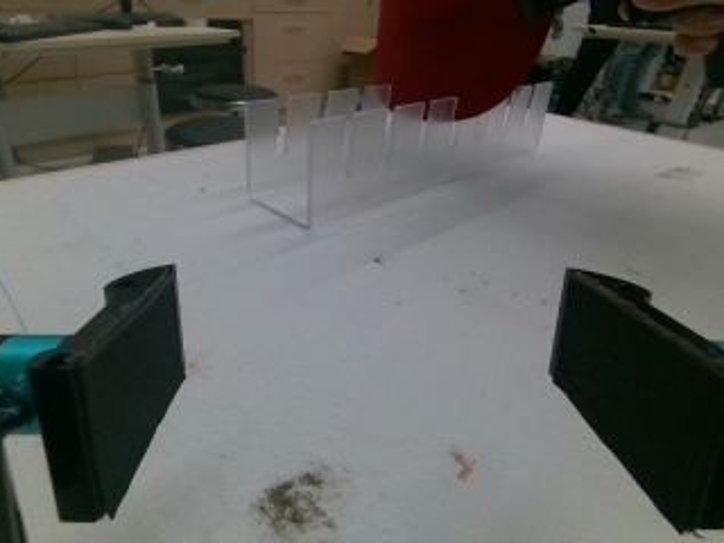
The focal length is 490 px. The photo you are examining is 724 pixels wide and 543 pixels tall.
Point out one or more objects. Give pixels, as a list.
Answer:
- clear rack (383, 141)

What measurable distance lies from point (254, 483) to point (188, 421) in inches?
1.39

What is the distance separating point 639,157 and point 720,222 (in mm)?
169

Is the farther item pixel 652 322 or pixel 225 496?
pixel 225 496

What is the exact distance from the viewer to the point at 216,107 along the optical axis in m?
1.672

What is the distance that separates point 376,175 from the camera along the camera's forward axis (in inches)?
13.38

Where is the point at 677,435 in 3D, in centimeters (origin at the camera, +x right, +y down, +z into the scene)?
(4.5, 2.3, 7.3)

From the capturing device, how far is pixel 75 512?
0.212 feet

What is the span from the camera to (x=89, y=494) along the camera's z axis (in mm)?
64

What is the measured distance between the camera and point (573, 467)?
0.169m

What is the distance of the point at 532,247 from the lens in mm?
314

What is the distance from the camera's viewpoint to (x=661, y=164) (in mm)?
505

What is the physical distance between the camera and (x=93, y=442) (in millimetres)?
63

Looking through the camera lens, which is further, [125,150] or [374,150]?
[125,150]

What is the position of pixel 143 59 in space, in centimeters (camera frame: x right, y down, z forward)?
(-80.9, -78.4, 174.6)

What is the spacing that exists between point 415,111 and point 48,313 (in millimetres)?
256

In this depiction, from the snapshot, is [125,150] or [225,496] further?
[125,150]

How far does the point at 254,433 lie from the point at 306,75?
311.9 cm
